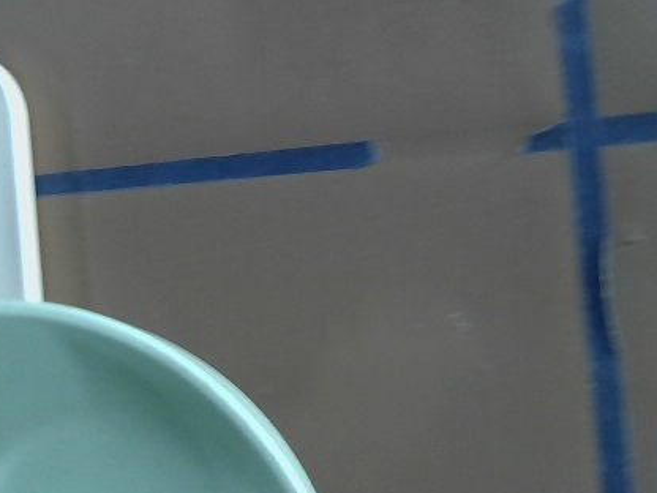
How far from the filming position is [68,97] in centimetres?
30.7

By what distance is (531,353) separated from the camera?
264 mm

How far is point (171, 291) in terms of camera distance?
0.977ft

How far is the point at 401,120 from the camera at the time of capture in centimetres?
27.1

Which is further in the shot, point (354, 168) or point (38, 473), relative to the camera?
point (354, 168)

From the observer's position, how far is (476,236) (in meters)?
0.266

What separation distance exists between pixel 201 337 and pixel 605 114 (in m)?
0.172

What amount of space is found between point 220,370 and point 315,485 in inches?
2.27

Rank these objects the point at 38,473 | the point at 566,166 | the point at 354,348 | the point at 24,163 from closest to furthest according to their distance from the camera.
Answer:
1. the point at 38,473
2. the point at 566,166
3. the point at 354,348
4. the point at 24,163

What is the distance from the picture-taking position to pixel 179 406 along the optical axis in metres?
0.188

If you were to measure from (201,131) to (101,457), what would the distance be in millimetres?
146

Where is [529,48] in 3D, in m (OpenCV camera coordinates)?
(0.070, -0.070, 0.259)

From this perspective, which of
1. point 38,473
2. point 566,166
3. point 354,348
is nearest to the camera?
point 38,473

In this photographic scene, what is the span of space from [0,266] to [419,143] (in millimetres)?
191

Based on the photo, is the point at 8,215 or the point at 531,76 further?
the point at 8,215

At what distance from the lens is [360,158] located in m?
0.276

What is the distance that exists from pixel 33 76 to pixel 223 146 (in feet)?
0.314

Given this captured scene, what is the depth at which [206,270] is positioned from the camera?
0.294 meters

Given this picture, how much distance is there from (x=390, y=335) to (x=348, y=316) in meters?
0.017

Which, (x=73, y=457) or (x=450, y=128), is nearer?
(x=73, y=457)

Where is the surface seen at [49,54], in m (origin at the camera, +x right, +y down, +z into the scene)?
(-0.121, -0.083, 0.308)

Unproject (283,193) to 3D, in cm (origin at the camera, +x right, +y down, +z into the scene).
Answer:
(-1.8, -2.1, 28.4)

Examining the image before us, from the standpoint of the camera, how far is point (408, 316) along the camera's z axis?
274 mm
